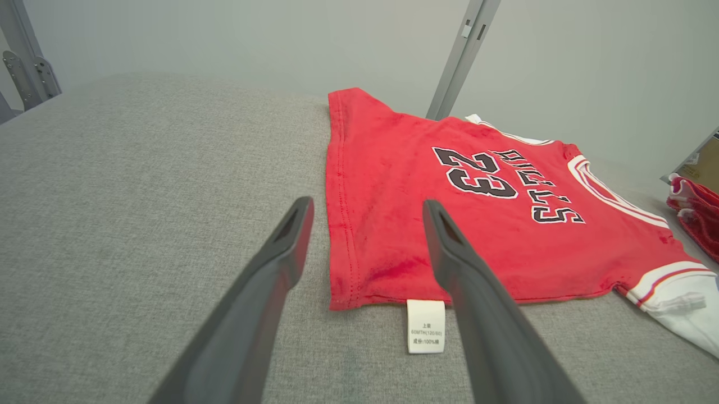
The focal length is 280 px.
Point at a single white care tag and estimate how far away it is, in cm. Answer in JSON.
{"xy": [426, 325], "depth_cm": 16.9}
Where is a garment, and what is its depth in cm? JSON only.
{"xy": [387, 191], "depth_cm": 24.6}
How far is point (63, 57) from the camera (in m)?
0.568
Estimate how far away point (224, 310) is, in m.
0.063
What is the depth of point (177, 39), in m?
0.582
